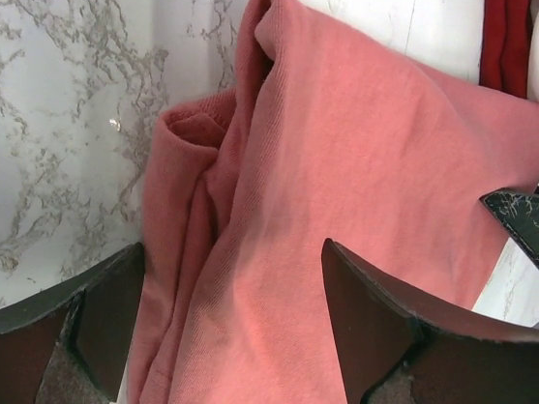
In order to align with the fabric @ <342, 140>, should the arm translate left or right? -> right
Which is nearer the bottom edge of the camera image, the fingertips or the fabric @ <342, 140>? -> the fingertips
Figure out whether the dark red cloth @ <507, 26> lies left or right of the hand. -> right
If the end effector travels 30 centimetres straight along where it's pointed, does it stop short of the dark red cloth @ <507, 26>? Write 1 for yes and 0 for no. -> 0
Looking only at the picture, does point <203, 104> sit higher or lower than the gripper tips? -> higher
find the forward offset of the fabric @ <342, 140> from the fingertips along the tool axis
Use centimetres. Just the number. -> 4.1
